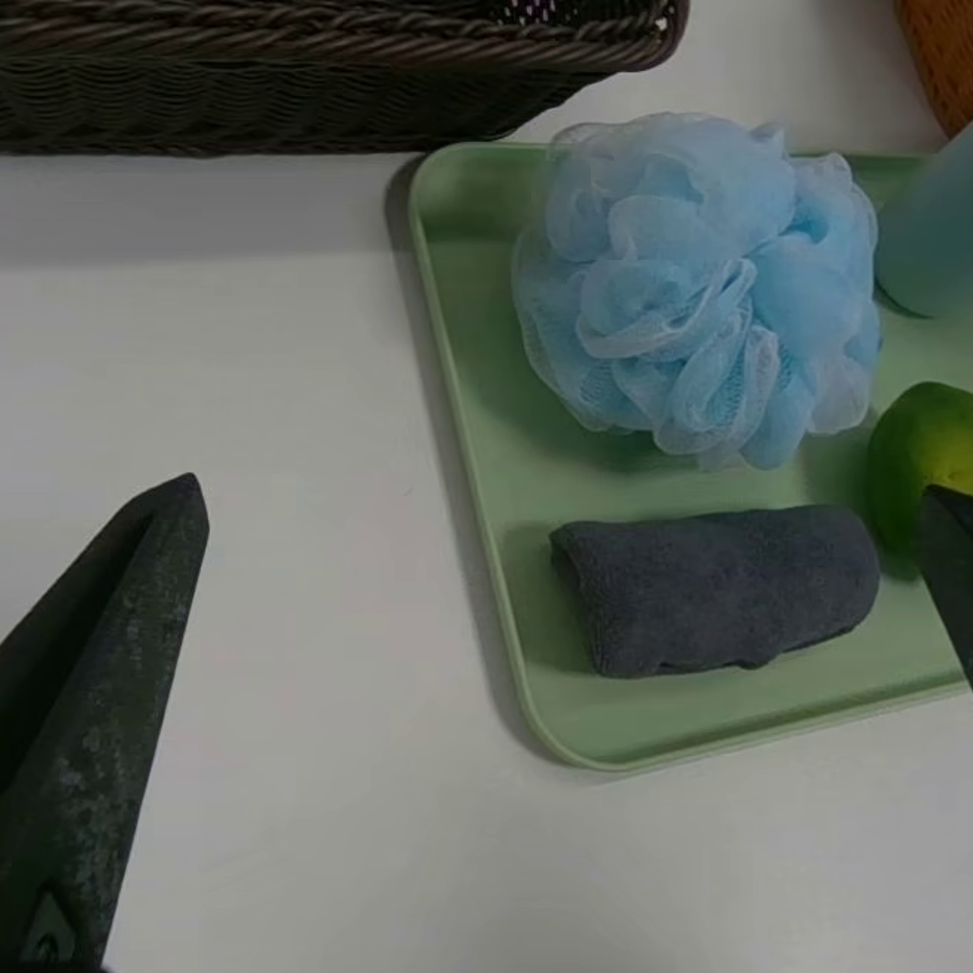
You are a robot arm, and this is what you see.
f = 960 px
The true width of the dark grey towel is 56 mm.
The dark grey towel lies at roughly 328 mm from the camera.
